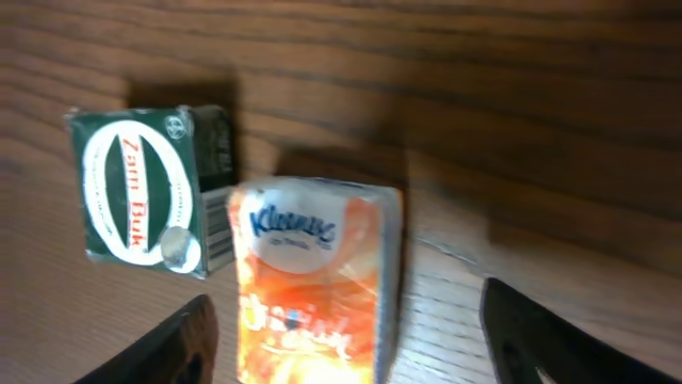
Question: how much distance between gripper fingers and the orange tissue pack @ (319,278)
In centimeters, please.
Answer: Around 1.3 cm, I'd say.

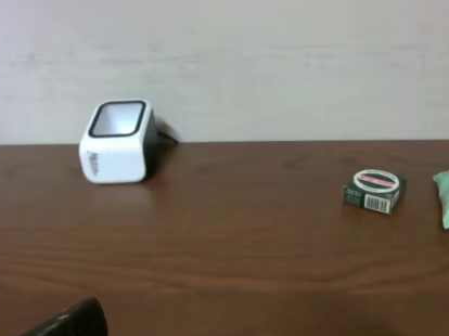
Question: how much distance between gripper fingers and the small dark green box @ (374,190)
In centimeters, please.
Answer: Around 35.7 cm, I'd say.

